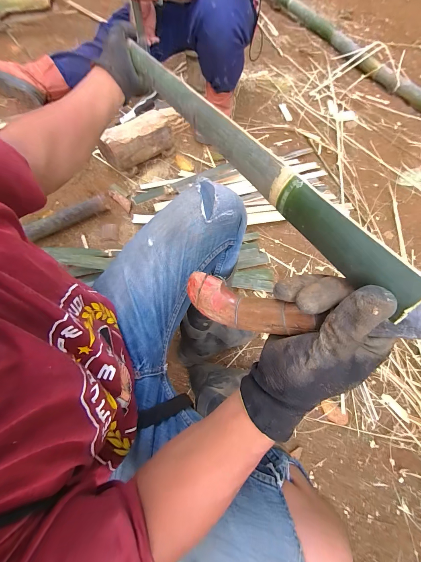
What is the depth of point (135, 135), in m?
0.900
